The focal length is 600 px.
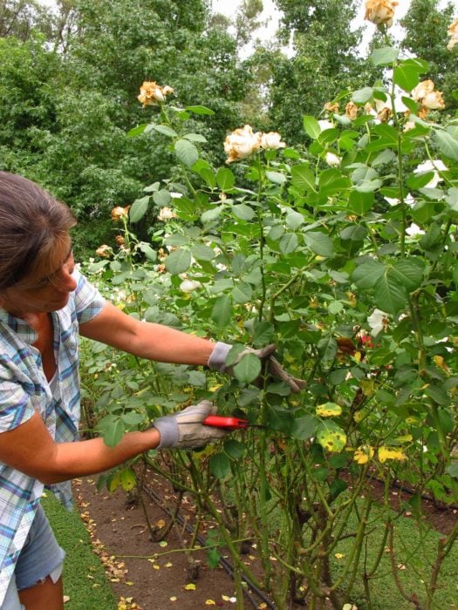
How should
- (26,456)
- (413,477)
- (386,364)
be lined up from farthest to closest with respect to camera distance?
(413,477) > (386,364) > (26,456)

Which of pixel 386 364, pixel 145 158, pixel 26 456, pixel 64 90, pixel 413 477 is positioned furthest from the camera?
pixel 64 90

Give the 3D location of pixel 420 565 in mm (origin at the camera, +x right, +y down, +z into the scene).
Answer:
(727, 994, 2266)

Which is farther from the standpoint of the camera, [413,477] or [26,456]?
[413,477]

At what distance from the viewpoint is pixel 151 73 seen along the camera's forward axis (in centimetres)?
1423

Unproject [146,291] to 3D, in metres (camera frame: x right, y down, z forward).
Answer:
(-0.25, -0.04, 1.81)

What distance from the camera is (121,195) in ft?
43.1

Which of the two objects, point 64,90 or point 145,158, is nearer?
point 145,158

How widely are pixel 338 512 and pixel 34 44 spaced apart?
1805cm

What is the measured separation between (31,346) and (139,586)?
1.83m

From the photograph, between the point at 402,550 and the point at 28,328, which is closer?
the point at 28,328

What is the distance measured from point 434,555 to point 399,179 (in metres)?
2.57

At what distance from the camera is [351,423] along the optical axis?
1.79 m

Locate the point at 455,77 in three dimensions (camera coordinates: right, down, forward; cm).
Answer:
(512, -515, 1346)

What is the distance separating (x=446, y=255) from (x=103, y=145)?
13518 mm

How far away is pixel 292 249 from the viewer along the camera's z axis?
120 centimetres

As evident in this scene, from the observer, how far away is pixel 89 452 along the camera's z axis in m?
1.45

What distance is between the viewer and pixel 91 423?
14.1ft

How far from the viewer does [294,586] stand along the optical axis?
2.36 metres

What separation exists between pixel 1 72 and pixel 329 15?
8.87 m

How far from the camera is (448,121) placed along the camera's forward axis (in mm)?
1175

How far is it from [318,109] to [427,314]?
43.4ft

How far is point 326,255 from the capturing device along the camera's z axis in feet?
3.87
